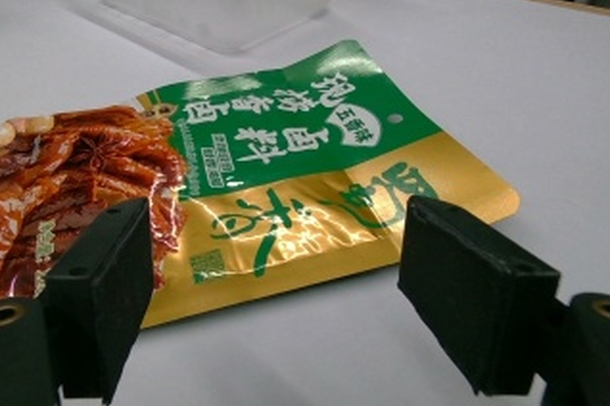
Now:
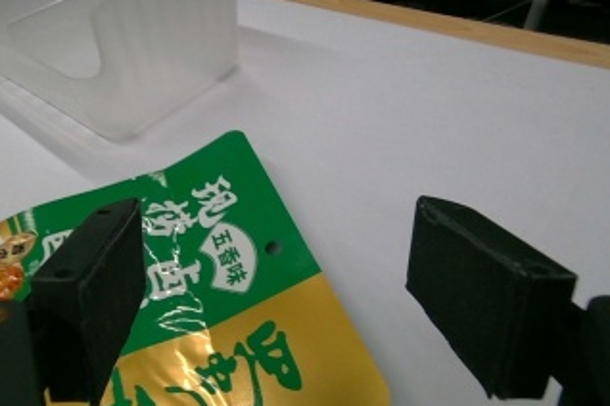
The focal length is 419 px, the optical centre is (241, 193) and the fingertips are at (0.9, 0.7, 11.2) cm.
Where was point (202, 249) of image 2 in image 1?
[328, 121]
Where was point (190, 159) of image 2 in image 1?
[307, 61]
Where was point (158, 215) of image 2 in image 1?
[283, 97]
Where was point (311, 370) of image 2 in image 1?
[445, 188]
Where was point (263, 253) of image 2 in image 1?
[387, 122]
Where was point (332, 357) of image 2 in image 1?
[463, 179]
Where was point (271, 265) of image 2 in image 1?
[395, 128]
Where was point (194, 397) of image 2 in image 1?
[343, 208]
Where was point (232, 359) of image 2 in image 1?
[370, 187]
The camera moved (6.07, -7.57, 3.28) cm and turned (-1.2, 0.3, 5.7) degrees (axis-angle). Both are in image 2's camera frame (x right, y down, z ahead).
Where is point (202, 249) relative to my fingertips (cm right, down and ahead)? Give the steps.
In image 1: (328, 121)
Lens distortion: small
With the camera's turn undone = (328, 121) rotated by (1.2, -0.3, -5.7) degrees = (318, 104)
Shift in y = 104 - 249 = -145 px
Pixels from centre = 104 - 193 = -89 px
Depth = (focal length × move down - pixels from centre × move ahead) / shift = (419 × (-7.57) - (-89) × 3.28) / (-145) = (-3171.83 - (-291.92)) / (-145) = -2879.91 / (-145) = 19.9 cm
Right of the camera = (x - centre x) × depth / focal length = (202 - 241) × 19.9 / 419 = -1.9 cm
Down from the camera = (y - centre y) × depth / focal length = (249 - 193) × 19.9 / 419 = 2.7 cm
From the fingertips = (right, down, depth) - fingertips = (-1.9, 2.7, 19.9) - (0.9, 0.7, 11.2) = (-2.8, 2.0, 8.7) cm
Would closing now pinch that exact spot? no
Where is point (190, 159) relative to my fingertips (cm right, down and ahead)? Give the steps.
In image 1: (307, 61)
Lens distortion: small
With the camera's turn undone = (307, 61) rotated by (1.2, -0.3, -5.7) degrees = (291, 46)
Shift in y = 46 - 159 = -113 px
Pixels from centre = 46 - 193 = -147 px
Depth = (focal length × move down - pixels from centre × move ahead) / shift = (419 × (-7.57) - (-147) × 3.28) / (-113) = (-3171.83 - (-482.16)) / (-113) = -2689.67 / (-113) = 23.8 cm
Right of the camera = (x - centre x) × depth / focal length = (190 - 241) × 23.8 / 419 = -2.9 cm
Down from the camera = (y - centre y) × depth / focal length = (159 - 193) × 23.8 / 419 = -1.9 cm
From the fingertips = (right, down, depth) - fingertips = (-2.9, -1.9, 23.8) - (0.9, 0.7, 11.2) = (-3.8, -2.6, 12.6) cm
Would closing now pinch that exact spot? no
